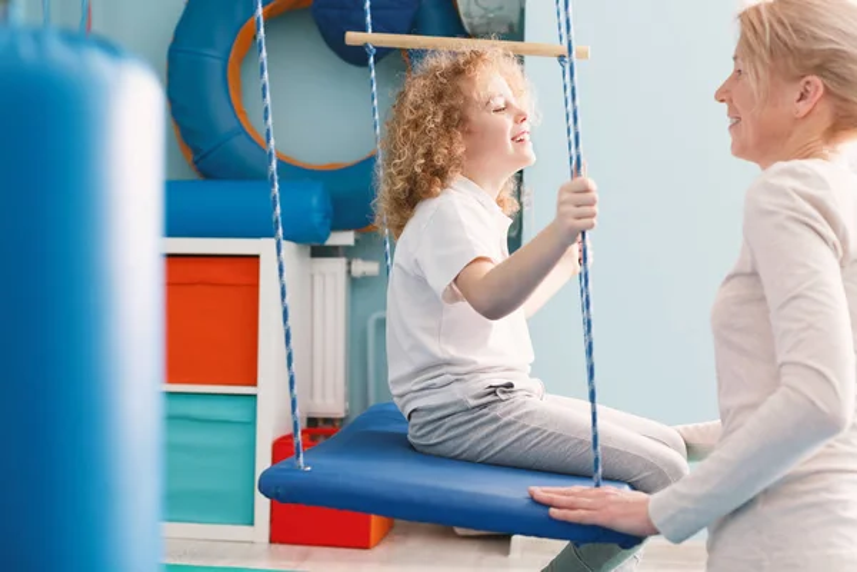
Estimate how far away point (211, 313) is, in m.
2.76
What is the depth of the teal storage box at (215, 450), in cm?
274.6
